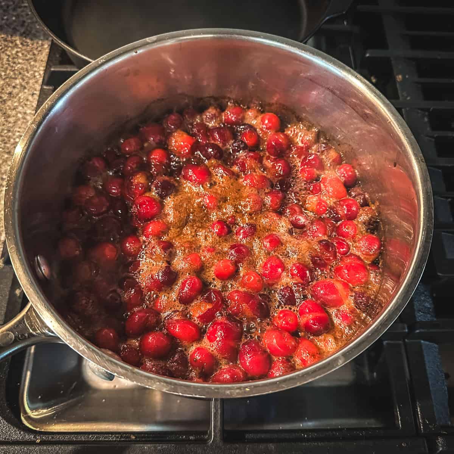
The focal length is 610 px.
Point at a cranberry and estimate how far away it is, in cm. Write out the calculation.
Location: (254, 359)
Edge pixels: (244, 342), (263, 375)
Apparent span = sqrt((263 - 244)^2 + (375 - 342)^2) = 38 px
Actual span ≈ 1.8 cm
Depth = focal length * actual span / apparent span = 610 * 1.8 / 38 = 28.9 cm
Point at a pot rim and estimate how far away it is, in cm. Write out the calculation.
Location: (255, 384)
Edge pixels: (7, 244), (433, 209)
Apparent span = sqrt((433 - 7)^2 + (244 - 209)^2) = 427 px
Actual span ≈ 18.9 cm
Depth = focal length * actual span / apparent span = 610 * 18.9 / 427 = 27.0 cm
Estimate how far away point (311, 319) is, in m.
0.311
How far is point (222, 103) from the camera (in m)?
0.371
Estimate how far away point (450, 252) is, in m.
0.330
